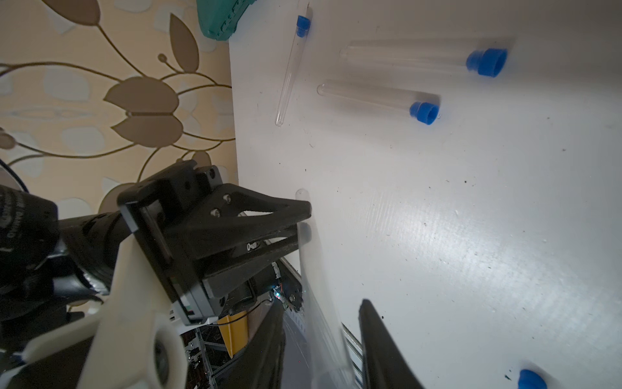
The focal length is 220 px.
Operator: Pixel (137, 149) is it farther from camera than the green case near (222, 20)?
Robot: yes
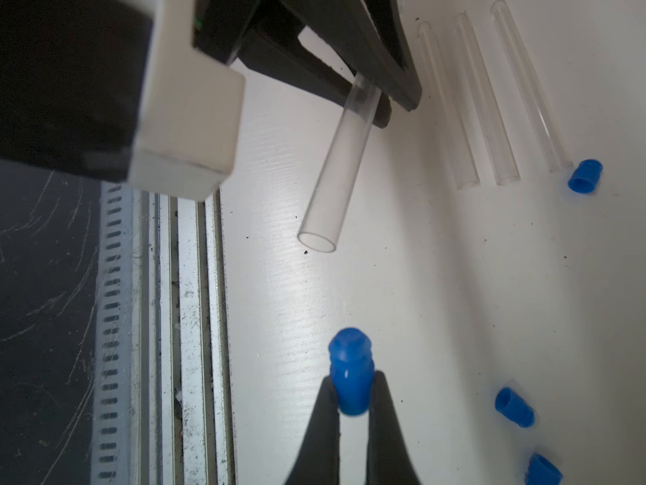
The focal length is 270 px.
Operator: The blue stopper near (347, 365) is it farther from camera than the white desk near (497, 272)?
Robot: no
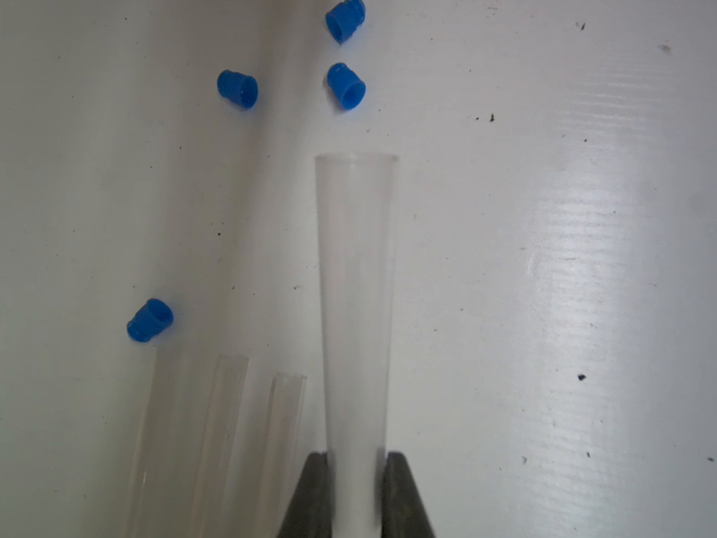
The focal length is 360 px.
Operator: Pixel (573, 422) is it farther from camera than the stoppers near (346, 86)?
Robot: no
